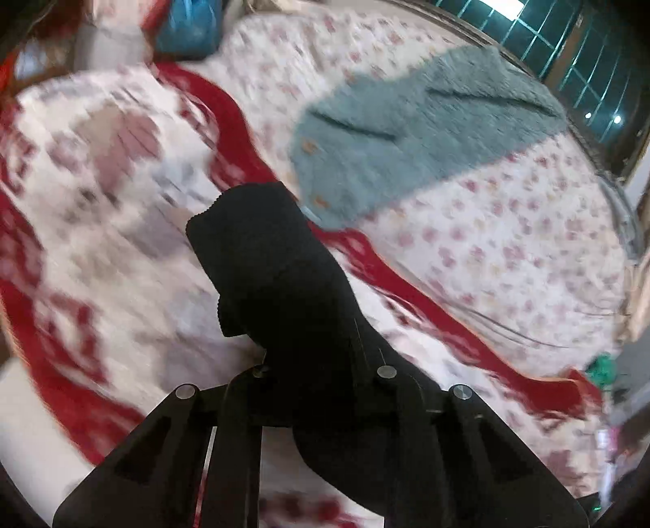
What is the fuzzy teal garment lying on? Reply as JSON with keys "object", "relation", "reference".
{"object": "fuzzy teal garment", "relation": "on", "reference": "white fabric with small pinkish flowers"}
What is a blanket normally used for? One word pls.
warmth
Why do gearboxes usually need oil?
To reduce friction and wear
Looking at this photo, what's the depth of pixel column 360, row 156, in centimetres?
42.5 cm.
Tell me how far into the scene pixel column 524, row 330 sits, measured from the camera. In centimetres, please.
42.6 cm.
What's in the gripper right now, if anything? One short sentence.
The gripper is holding a piece of black fabric.
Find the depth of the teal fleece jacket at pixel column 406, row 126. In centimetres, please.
39.0 cm.
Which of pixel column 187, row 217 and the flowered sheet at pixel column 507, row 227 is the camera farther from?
The flowered sheet at pixel column 507, row 227.
